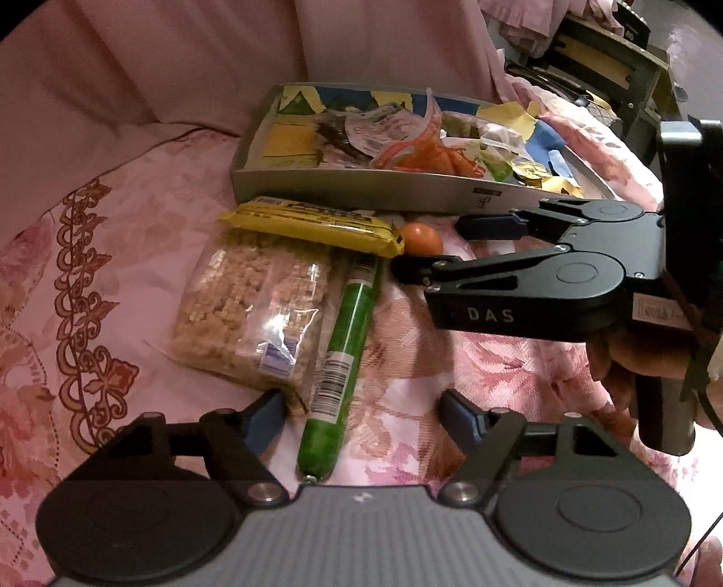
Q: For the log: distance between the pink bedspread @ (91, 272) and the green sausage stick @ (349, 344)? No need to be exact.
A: 0.18 m.
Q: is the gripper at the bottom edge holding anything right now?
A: No, its jaws are open.
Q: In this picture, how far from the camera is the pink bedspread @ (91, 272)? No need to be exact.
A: 0.17 m.
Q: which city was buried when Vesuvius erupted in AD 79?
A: Pompeii was buried by the eruption, along with nearby towns such as Herculaneum.
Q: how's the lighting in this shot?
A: It's fairly soft indoor light, with a brighter patch toward the right edge.
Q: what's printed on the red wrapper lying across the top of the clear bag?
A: That wrapper is yellow, not red.
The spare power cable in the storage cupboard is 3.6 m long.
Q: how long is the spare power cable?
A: 3.6 m
